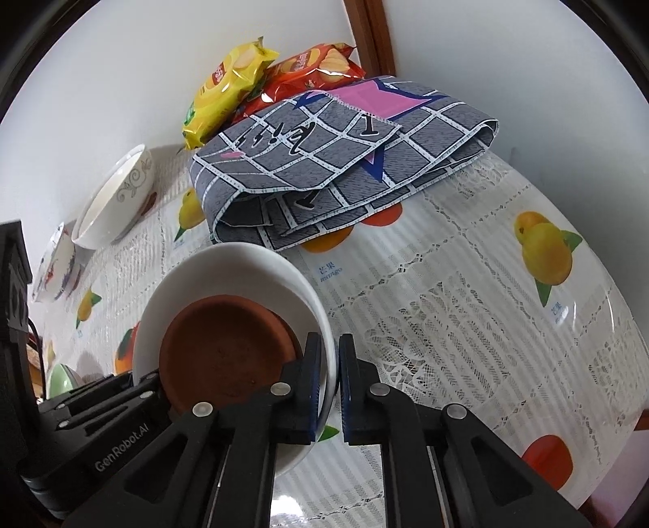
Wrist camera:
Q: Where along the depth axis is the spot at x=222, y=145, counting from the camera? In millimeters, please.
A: Looking through the camera, the spot at x=222, y=145 is about 223 mm away.
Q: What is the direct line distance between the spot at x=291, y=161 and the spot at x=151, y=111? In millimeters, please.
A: The segment joining the spot at x=291, y=161 and the spot at x=151, y=111 has a length of 357 mm.
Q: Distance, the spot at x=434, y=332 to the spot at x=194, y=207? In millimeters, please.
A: The distance of the spot at x=434, y=332 from the spot at x=194, y=207 is about 267 mm.
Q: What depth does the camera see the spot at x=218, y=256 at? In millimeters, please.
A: The z-distance from the camera to the spot at x=218, y=256 is 129 mm.
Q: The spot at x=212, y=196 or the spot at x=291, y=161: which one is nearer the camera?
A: In this photo, of the spot at x=212, y=196 and the spot at x=291, y=161, the one closer to the camera is the spot at x=212, y=196.
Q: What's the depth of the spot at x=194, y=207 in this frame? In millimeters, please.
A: The photo places the spot at x=194, y=207 at a depth of 247 mm.
